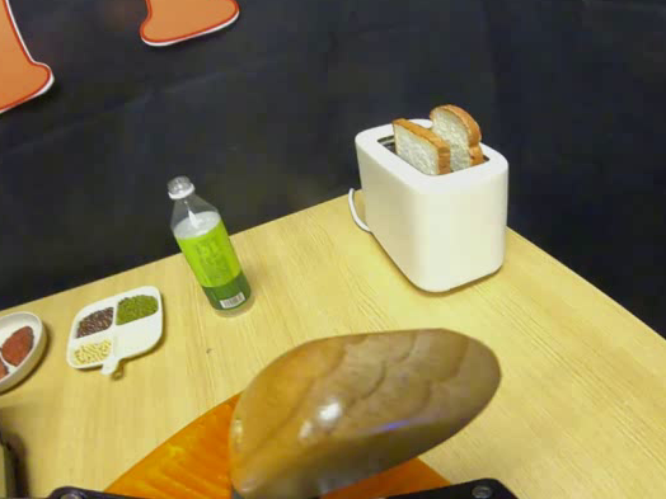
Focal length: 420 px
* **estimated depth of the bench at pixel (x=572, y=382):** 12.3 inches
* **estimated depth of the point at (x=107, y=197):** 23.4 inches
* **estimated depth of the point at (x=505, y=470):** 10.3 inches
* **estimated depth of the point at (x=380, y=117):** 26.9 inches
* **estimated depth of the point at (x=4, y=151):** 18.7 inches
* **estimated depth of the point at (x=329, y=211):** 26.6 inches
